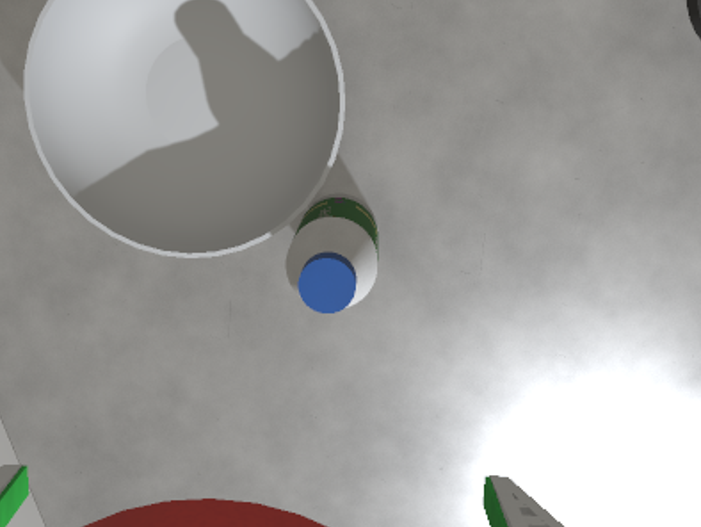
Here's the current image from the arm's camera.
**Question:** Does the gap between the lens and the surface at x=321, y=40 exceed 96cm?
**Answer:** no

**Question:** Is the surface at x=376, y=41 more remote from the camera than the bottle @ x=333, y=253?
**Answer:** yes

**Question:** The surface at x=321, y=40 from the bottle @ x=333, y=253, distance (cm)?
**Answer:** 13.3cm

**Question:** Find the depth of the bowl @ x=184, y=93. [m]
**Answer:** 0.505m

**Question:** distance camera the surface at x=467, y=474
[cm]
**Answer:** 57.4cm

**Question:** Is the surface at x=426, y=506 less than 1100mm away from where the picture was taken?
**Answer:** yes

